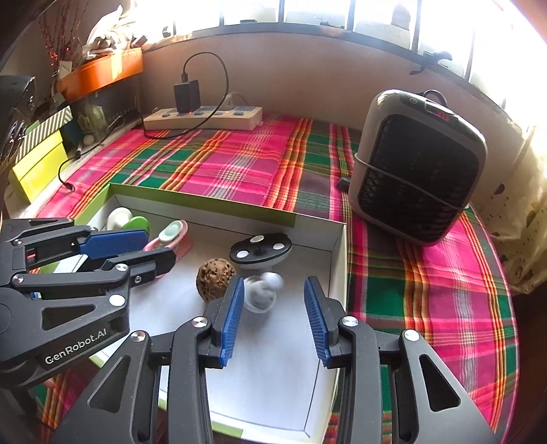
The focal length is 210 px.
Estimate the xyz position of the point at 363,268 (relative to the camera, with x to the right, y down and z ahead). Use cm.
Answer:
(7.8, 3.4, 16.5)

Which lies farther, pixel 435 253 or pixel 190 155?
pixel 190 155

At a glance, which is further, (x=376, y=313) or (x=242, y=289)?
(x=376, y=313)

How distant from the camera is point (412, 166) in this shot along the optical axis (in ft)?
0.447

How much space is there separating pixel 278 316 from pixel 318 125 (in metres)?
0.372

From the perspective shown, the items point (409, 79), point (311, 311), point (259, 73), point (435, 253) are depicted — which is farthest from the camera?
point (259, 73)

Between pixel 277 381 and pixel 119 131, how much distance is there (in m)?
0.591

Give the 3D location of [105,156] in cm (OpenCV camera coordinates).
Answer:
(-32.3, -14.1, 29.5)

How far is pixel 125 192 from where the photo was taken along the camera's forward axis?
0.179 m

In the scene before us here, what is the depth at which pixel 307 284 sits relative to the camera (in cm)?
11.1

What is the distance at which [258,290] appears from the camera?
125mm

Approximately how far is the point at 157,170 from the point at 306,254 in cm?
22.5

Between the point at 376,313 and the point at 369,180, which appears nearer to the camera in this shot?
the point at 376,313

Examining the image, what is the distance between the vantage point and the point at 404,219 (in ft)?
0.540

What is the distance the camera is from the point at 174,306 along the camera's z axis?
13.4cm

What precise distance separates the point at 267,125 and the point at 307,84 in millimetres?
132

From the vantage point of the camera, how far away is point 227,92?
1.316 ft

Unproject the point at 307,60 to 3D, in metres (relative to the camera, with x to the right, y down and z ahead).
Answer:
(0.070, -0.337, 0.318)

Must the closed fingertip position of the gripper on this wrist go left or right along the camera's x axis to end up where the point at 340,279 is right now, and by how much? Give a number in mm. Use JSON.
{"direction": "right", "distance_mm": 42}

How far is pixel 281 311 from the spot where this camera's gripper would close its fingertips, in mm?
23

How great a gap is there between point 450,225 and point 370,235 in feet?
0.269

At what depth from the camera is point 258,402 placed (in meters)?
0.095

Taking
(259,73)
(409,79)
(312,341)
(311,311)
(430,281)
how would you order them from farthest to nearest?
(259,73)
(409,79)
(430,281)
(312,341)
(311,311)

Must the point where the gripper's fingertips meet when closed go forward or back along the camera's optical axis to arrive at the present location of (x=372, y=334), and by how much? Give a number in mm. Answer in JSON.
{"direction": "back", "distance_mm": 62}

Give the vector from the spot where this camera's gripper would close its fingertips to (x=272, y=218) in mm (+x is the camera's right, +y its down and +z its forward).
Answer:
(-1, -44, 31)

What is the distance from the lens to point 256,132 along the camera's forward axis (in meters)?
0.337
